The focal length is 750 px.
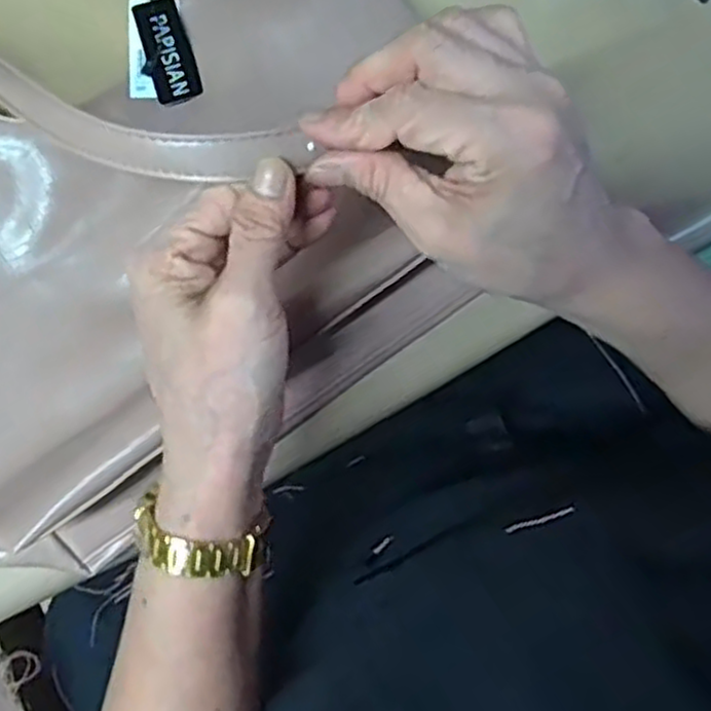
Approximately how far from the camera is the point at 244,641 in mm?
301

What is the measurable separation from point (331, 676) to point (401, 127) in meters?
0.197

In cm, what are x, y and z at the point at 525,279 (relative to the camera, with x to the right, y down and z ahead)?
(6.0, -3.0, 28.5)

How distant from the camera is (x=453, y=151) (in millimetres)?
253

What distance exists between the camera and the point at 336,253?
0.385m

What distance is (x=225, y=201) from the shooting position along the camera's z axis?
0.905ft

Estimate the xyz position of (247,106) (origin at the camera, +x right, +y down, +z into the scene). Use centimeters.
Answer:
(-6.5, -15.0, 42.3)

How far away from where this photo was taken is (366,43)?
0.422 m

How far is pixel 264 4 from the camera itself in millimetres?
431

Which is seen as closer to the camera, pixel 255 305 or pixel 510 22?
pixel 255 305

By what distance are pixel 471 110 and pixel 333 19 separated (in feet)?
0.731

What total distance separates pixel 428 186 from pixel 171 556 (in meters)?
0.162

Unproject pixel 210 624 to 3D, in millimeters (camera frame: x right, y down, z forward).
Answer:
(-55, 93, 289)

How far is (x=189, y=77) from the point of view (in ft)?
1.396

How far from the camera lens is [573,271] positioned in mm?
283

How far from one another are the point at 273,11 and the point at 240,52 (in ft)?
0.110

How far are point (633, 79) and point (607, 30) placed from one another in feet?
0.123

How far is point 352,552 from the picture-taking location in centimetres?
38.1
